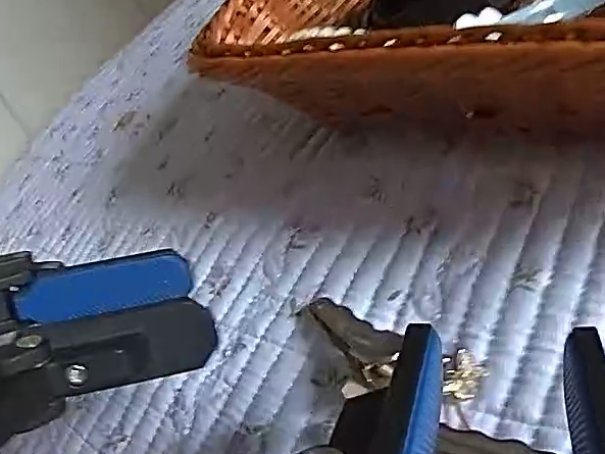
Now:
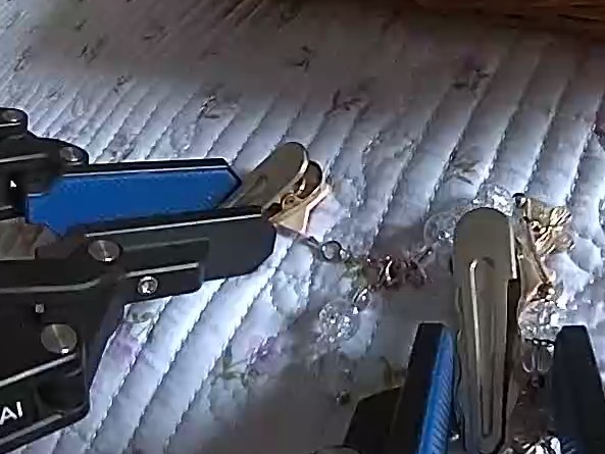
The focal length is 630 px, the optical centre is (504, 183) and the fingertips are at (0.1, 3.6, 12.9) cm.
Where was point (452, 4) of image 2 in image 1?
[501, 126]
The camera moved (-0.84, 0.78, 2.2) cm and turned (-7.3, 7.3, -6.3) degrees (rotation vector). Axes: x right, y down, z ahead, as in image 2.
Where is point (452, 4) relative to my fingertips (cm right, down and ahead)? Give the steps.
In image 1: (501, 126)
Lens distortion: too large to triangulate
Depth by eye ≈ 19.7 cm
Right of the camera ≈ -1.7 cm
Down from the camera ≈ -5.8 cm
Offset = (right, down, depth) - fingertips = (-1.7, -5.8, 19.7) - (0.1, 3.6, 12.9) = (-1.8, -9.4, 6.8) cm
Would closing now pinch that exact spot? no
